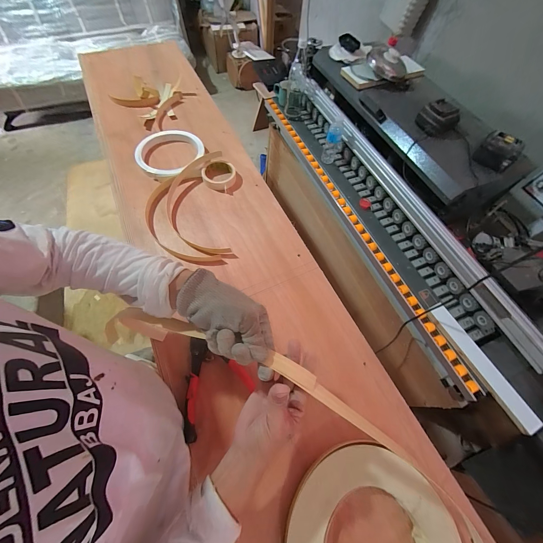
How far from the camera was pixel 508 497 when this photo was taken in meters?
0.803

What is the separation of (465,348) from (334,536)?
615 millimetres

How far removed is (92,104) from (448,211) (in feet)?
4.132

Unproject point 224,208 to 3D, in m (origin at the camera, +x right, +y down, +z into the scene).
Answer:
(-0.128, -0.171, 0.672)

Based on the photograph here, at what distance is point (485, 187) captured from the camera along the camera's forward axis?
2.485ft

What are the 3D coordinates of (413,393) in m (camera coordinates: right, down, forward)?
(0.555, 0.478, 0.975)

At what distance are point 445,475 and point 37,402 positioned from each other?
586mm

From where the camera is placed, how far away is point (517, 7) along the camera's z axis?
98.2 cm

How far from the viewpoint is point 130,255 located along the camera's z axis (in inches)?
13.78

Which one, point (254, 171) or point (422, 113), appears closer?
point (254, 171)

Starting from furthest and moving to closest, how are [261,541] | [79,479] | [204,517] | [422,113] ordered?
[422,113] → [261,541] → [204,517] → [79,479]

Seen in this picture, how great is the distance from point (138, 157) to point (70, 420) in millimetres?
679

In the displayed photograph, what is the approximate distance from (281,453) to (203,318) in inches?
11.90

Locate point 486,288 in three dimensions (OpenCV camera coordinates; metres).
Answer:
(0.591, 0.048, 0.686)

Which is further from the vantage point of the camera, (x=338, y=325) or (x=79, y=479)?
(x=338, y=325)

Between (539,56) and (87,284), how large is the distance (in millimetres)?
1757

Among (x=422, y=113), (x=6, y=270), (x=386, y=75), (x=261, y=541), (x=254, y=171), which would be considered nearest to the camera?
(x=6, y=270)

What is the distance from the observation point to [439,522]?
37.8 cm

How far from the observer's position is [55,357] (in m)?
0.251

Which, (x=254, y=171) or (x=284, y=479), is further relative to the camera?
(x=254, y=171)

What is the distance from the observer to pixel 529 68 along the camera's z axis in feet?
3.517

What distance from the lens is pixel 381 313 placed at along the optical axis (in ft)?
3.347

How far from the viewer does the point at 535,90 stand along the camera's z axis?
1.102m
